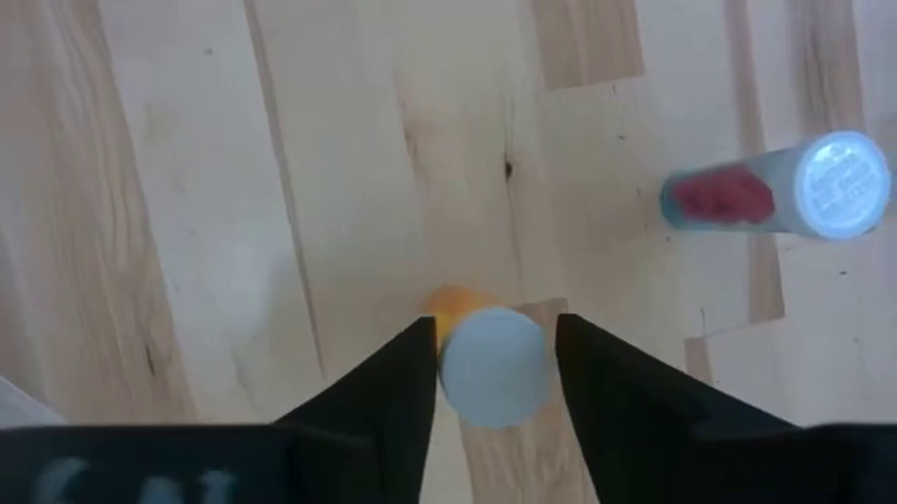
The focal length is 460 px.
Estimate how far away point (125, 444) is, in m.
0.035
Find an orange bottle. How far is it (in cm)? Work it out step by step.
Pixel: (482, 356)
Endpoints: (439, 364), (544, 341)
Size in the image = √((544 − 439)² + (364 − 341)²) = 107 px
True size ≈ 2.3 cm
Distance from the camera = focal length × true size / size in the image = 460 × 2.3 / 107 = 9.9 cm
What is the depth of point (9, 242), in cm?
14.1
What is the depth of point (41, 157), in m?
0.141
